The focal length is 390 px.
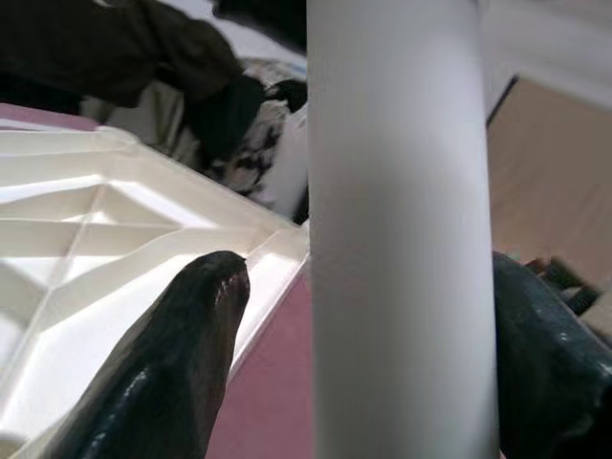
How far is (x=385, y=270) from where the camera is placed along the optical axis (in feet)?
0.204

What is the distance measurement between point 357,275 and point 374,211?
1.1 cm

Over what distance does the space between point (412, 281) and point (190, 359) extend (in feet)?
0.124

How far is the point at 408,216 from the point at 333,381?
3.2cm

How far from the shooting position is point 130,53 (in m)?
0.820

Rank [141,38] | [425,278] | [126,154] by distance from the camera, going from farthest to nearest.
[141,38]
[126,154]
[425,278]

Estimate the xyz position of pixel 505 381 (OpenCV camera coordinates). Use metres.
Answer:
(0.033, 0.027, 0.064)

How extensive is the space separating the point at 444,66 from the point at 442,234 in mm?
30

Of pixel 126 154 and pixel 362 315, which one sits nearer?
pixel 362 315

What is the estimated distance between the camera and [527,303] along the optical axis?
0.207 ft

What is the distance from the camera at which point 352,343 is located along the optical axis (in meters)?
0.065

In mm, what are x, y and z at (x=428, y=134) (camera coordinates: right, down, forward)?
(21, -15, 65)

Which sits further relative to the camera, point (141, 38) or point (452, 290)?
point (141, 38)

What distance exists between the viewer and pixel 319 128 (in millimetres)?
75

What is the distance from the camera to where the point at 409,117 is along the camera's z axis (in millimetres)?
65

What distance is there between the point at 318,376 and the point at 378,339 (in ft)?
0.058

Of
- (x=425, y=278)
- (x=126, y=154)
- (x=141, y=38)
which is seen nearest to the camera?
(x=425, y=278)

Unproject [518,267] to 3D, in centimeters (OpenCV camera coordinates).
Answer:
(3.9, 0.9, 7.1)

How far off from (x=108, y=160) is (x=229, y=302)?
1.388 ft

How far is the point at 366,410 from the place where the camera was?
0.205 ft

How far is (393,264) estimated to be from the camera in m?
0.062

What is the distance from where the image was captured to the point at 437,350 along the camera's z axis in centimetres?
6.0

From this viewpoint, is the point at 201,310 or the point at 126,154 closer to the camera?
the point at 201,310
